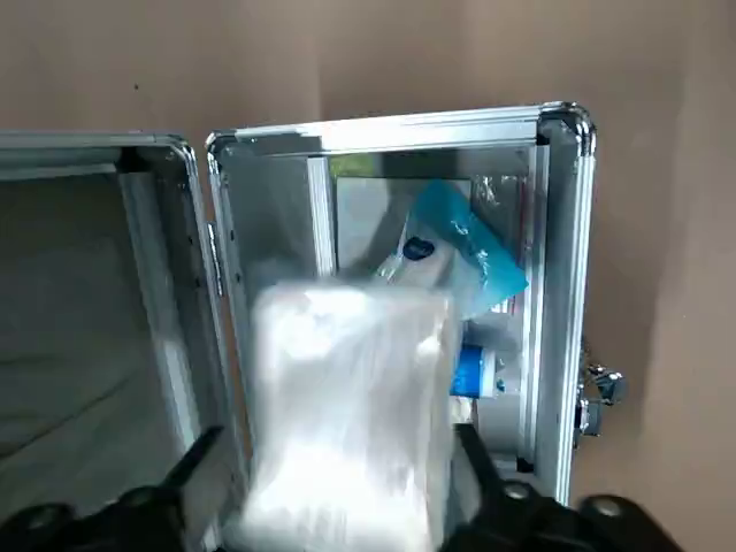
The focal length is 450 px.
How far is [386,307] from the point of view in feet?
0.520

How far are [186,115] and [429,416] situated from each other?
0.281 meters

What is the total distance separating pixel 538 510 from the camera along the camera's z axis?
0.094 m

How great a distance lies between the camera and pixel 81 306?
0.603 feet

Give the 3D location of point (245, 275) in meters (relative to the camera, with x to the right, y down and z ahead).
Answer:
(-0.063, -0.001, 0.227)

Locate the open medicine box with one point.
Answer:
(581, 346)

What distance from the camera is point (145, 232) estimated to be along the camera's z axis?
20.3cm

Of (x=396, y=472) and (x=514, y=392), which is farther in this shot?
(x=514, y=392)

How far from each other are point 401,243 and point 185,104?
0.620ft

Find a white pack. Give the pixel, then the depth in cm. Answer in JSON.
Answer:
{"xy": [351, 403], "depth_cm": 16.9}

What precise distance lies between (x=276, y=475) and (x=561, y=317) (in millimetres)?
132

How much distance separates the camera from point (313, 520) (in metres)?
0.173

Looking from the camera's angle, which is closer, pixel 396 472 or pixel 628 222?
pixel 396 472

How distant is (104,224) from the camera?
0.625 ft

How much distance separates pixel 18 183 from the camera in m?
0.161

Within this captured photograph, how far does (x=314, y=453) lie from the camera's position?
0.175 meters

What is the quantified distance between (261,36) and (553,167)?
0.211 m

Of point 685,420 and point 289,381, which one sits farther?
point 685,420

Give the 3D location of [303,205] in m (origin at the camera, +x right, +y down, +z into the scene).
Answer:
(-0.044, -0.048, 0.295)
